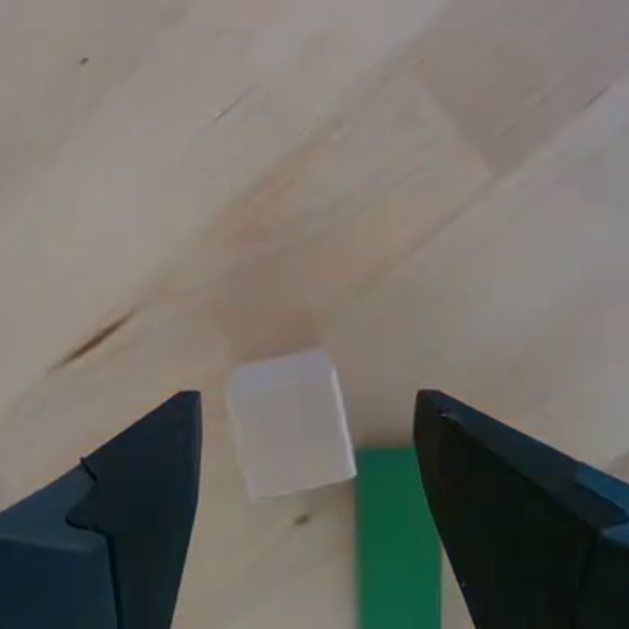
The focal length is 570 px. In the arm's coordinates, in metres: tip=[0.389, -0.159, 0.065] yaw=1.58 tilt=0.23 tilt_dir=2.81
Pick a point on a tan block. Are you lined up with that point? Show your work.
Tan block: pixel (290, 420)
Spot straight below the gripper: (262, 349)
Offset right in the image ~ 0.007 m
Offset up in the image ~ -0.018 m
Image right, in the arm's axes = (cos(yaw), sin(yaw)) = (cos(1.58), sin(1.58)) = (-0.009, 1.000)
Image up, in the arm's axes = (-sin(yaw), cos(yaw)) = (-1.000, -0.009)
Move = offset right * image right + offset up * image up = 0.007 * (-0.009, 1.000) + (-0.018) * (-1.000, -0.009) = (0.018, 0.007) m
New position = tip + move = (0.389, -0.159) + (0.018, 0.007) = (0.407, -0.152) m
Distance to move = sqrt(0.018**2 + 0.007**2) = 0.019 m
Lined up (within 0.02 m)? 0.019 < 0.02, so yes
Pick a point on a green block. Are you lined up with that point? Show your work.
Green block: pixel (399, 542)
Spot straight below the gripper: (262, 349)
Offset right in the image ~ 0.045 m
Offset up in the image ~ -0.065 m
Image right, in the arm's axes = (cos(yaw), sin(yaw)) = (cos(1.58), sin(1.58)) = (-0.009, 1.000)
Image up, in the arm's axes = (-sin(yaw), cos(yaw)) = (-1.000, -0.009)
Move = offset right * image right + offset up * image up = 0.045 * (-0.009, 1.000) + (-0.065) * (-1.000, -0.009) = (0.065, 0.046) m
New position = tip + move = (0.389, -0.159) + (0.065, 0.046) = (0.454, -0.113) m
Distance to move = sqrt(0.065**2 + 0.046**2) = 0.080 m
Lined up (within 0.02 m)? 0.080 >= 0.02, so no
